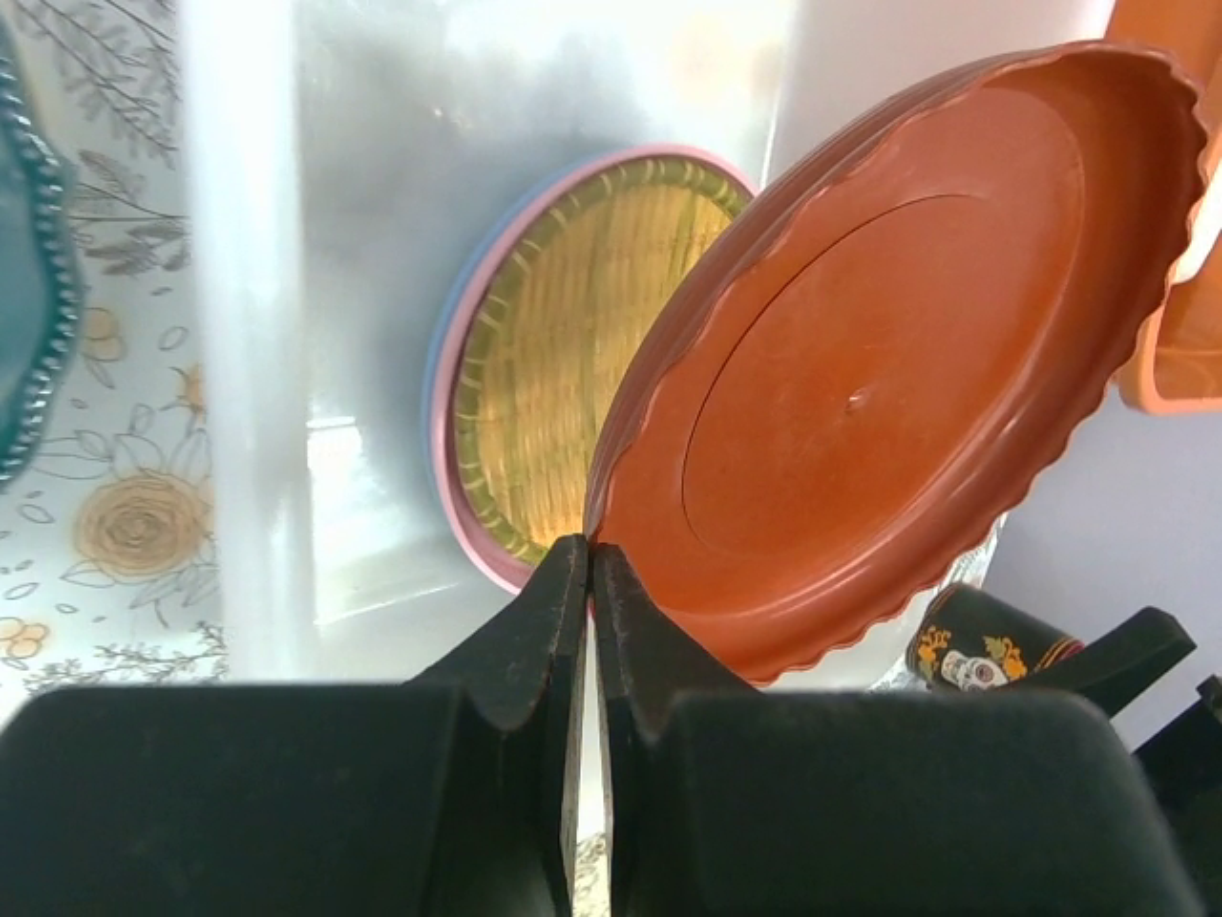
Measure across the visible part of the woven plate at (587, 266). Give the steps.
Physical size: about 15.9 cm
Edges: (458, 533), (657, 148)
Apparent size = sqrt((657 - 458)^2 + (533 - 148)^2) = 433 px
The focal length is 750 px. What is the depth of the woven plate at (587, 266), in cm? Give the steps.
Depth = focal length * physical size / apparent size = 750 * 15.9 / 433 = 27.5 cm
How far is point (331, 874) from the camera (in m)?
0.029
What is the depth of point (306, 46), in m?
0.231
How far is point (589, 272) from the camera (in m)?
0.285
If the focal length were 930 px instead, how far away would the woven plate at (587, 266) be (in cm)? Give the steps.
Depth = focal length * physical size / apparent size = 930 * 15.9 / 433 = 34.2 cm
